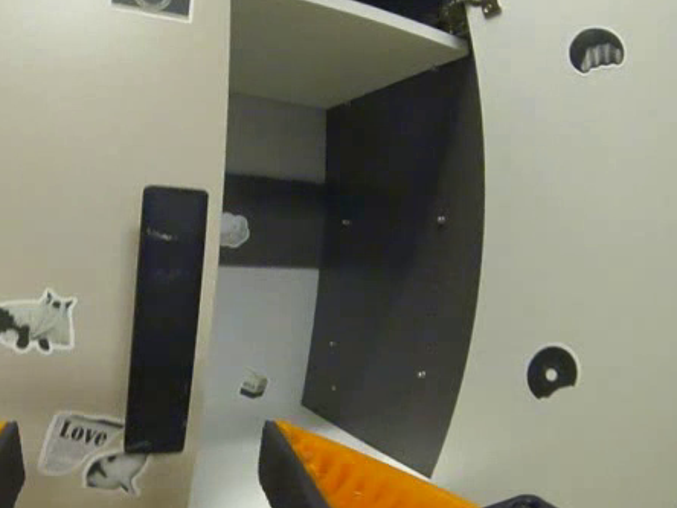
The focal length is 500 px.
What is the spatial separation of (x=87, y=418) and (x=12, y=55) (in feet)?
0.687

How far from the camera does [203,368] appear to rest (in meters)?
0.220

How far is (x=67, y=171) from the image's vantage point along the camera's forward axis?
19.2 cm

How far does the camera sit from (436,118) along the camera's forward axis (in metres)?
0.425

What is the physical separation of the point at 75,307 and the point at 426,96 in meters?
0.368

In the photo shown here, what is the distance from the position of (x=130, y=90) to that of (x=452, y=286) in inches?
12.14

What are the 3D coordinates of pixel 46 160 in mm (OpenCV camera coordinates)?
(-129, -48, 186)

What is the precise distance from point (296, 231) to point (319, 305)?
4.15 inches

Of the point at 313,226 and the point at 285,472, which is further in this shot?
the point at 313,226

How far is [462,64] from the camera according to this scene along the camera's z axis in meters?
0.391

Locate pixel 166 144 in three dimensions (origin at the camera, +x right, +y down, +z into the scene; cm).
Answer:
(-8.1, -6.1, 21.9)

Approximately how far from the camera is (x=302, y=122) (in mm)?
541

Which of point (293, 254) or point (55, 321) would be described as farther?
point (293, 254)

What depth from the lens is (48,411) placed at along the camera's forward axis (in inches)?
7.66

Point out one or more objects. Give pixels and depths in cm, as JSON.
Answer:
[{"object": "black upright handle", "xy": [166, 316], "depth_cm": 19.6}]

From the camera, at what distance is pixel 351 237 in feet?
1.756

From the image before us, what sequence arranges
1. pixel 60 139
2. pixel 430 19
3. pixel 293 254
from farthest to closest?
pixel 293 254 > pixel 430 19 > pixel 60 139

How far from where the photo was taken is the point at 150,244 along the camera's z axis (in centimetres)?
18.9
